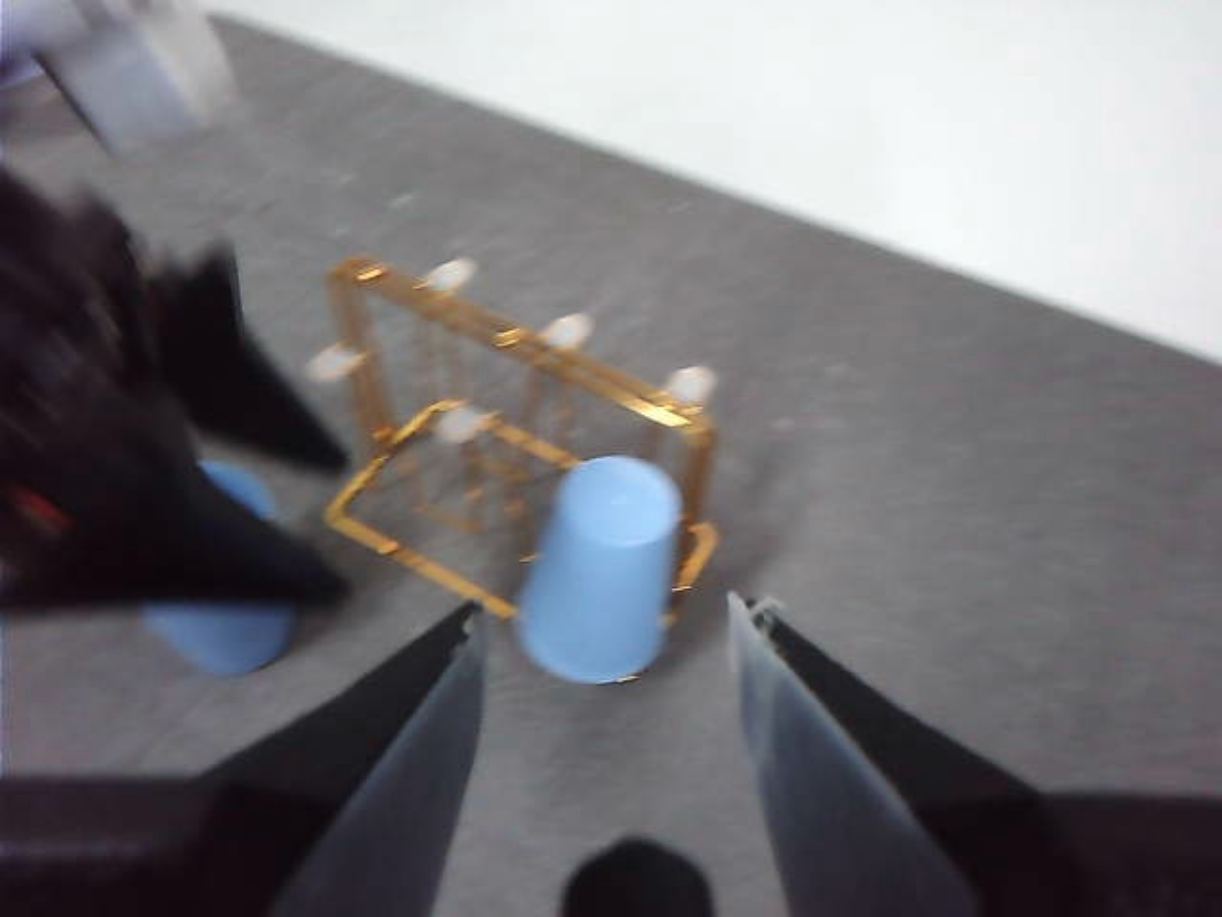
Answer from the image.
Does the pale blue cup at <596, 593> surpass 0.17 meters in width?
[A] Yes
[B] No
B
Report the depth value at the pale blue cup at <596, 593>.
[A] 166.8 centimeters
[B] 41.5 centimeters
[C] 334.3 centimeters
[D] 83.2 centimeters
B
